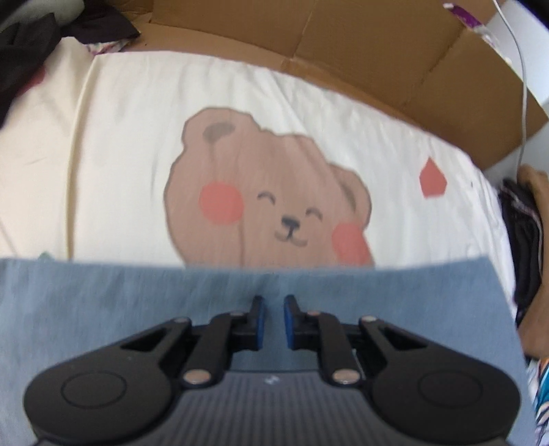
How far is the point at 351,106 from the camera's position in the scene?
29.8cm

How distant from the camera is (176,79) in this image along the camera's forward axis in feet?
0.763

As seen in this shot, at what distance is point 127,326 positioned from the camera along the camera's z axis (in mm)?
120

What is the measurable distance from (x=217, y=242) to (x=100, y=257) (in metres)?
0.095

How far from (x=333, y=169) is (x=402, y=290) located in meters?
0.135

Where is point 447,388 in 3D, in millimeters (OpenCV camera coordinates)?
(44, 37, 44)

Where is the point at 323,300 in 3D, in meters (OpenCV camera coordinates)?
(0.036, 0.042, 0.172)

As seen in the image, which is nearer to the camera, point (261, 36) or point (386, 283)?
point (386, 283)

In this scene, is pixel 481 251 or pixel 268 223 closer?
pixel 268 223

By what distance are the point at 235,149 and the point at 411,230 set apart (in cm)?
20.6

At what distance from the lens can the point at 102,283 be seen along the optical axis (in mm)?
119

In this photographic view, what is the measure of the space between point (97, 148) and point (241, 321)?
0.684 feet

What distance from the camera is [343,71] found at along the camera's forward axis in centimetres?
33.5

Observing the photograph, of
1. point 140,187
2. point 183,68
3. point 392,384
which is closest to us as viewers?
point 392,384

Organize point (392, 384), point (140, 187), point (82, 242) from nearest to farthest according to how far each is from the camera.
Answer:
point (392, 384)
point (82, 242)
point (140, 187)

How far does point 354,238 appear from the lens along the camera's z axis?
0.219m

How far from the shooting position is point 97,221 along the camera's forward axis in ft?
0.546

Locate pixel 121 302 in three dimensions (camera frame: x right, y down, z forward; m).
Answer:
(-0.085, 0.035, 0.122)

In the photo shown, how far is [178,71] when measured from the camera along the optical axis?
23.7 centimetres

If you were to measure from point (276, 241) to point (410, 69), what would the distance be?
0.357 meters

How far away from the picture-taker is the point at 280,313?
15.4 cm

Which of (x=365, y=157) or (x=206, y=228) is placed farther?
(x=365, y=157)

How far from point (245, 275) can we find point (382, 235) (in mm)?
154
